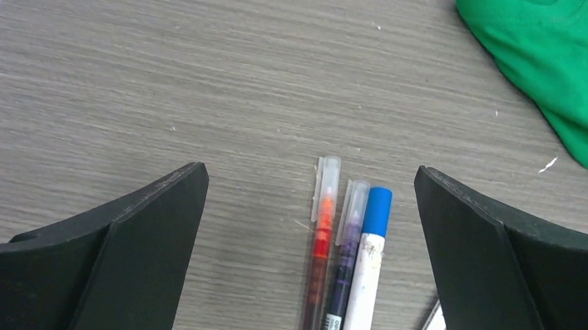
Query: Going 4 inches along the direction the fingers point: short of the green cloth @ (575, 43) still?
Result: Yes
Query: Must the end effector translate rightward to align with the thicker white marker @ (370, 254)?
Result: Yes
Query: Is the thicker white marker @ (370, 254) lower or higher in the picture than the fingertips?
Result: Lower
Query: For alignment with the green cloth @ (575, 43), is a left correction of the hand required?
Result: No
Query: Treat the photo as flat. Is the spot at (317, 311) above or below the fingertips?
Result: Below
